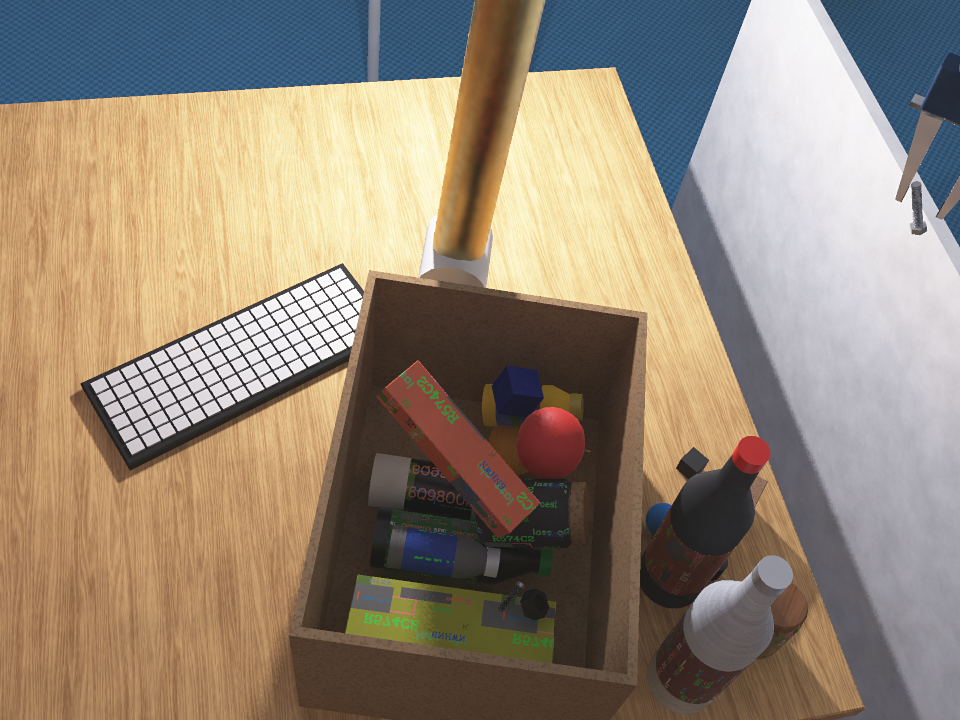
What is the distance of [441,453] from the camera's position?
1.008 meters

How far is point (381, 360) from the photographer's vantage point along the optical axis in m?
1.242

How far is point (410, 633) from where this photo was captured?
3.357ft

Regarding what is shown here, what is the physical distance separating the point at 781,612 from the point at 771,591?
22.2cm

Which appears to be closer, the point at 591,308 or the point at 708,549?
the point at 708,549

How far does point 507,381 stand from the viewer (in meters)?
1.129

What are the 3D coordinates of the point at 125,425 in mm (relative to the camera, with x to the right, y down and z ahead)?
(-408, 75, 1212)

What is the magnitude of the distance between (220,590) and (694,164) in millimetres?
1176

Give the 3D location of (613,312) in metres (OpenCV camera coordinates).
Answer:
(0.142, -0.050, 1.119)

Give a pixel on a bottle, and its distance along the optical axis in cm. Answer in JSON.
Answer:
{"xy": [717, 638], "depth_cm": 95.4}

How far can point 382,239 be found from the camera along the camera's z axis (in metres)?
1.424

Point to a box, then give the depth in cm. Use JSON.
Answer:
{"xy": [458, 450], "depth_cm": 101.4}

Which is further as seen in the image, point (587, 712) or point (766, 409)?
point (766, 409)

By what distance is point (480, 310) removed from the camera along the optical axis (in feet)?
3.736

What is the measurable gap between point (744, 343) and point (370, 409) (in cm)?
77.3

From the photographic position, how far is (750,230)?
5.610 feet

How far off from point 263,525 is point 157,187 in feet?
1.734

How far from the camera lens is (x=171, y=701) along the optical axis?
1066 mm

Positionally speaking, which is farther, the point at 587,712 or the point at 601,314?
the point at 601,314
